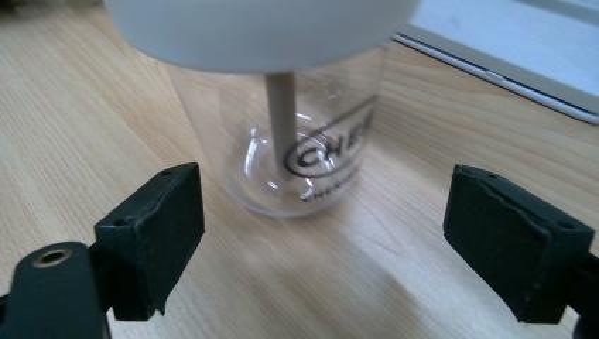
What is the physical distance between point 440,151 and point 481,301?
0.243 ft

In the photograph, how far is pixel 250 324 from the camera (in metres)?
0.115

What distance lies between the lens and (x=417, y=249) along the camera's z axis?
13.0 cm

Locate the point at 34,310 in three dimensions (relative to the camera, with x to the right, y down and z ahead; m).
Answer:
(-0.042, 0.022, 0.048)

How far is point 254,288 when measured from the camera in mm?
123

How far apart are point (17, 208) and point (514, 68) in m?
0.274

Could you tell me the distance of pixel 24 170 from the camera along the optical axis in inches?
6.41

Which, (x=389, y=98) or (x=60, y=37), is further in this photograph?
(x=60, y=37)

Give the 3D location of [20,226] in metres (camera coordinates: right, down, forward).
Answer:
(-0.130, 0.027, 0.143)

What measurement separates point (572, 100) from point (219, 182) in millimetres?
193

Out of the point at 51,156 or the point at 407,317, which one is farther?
the point at 51,156

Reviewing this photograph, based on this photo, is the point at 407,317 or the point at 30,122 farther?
the point at 30,122

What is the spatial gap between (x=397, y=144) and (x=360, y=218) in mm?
50

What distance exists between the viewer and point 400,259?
0.128m

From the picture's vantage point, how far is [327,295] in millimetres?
120

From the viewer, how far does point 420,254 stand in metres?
0.128

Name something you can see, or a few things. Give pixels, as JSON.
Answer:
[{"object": "jar", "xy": [297, 149]}]

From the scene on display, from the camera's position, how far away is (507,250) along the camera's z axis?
0.071 meters
